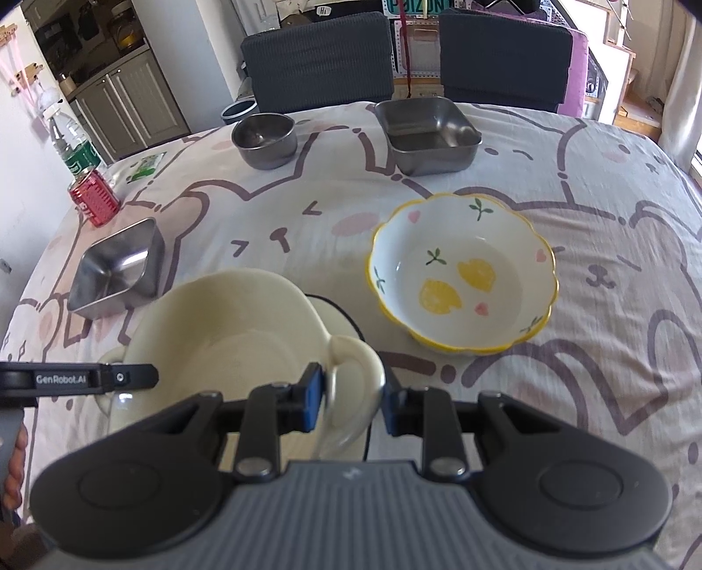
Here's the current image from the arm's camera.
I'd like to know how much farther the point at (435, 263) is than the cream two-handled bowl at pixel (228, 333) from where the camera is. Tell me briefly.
The point at (435, 263) sits 0.079m further back.
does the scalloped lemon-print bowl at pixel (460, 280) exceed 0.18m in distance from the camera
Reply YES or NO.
YES
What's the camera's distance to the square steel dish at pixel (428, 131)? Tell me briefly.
That's 0.398m.
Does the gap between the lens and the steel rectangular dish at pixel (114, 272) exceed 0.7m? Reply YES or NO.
NO
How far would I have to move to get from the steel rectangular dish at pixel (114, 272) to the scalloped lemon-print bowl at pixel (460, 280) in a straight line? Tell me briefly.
Approximately 0.415m.
